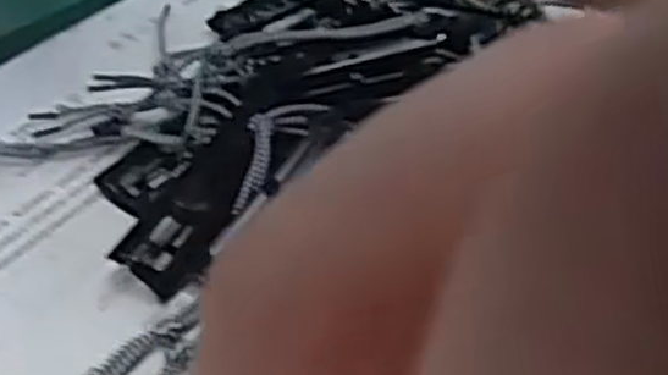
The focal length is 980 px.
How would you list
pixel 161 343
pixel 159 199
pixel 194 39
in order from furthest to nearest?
pixel 194 39 > pixel 159 199 > pixel 161 343

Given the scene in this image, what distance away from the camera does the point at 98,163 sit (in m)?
0.434

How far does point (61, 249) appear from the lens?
0.394 m

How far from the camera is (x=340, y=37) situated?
0.478 metres

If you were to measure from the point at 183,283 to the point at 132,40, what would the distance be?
0.188 metres

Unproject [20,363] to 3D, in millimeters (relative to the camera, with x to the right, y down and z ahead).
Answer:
(-113, 63, 343)

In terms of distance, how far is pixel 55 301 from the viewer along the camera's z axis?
0.372 meters

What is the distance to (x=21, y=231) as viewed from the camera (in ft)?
1.296

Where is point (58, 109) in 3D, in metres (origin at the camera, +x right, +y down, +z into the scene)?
(-0.135, -0.038, 0.466)

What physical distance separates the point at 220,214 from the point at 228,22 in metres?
0.172

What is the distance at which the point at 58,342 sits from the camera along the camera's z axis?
1.163ft

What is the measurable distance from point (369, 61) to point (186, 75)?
0.089 m

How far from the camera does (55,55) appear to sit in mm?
492

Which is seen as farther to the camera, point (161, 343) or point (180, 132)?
point (180, 132)

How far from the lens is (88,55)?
0.504m

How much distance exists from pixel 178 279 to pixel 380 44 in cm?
16.7

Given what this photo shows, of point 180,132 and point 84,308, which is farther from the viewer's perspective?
point 180,132

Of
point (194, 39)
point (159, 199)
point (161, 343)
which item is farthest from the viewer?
point (194, 39)

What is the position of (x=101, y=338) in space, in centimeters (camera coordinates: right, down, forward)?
(-8.7, 5.7, 36.0)

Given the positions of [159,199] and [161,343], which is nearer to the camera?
[161,343]

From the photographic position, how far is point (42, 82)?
0.474m

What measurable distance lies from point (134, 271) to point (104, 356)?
0.129ft

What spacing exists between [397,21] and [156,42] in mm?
133
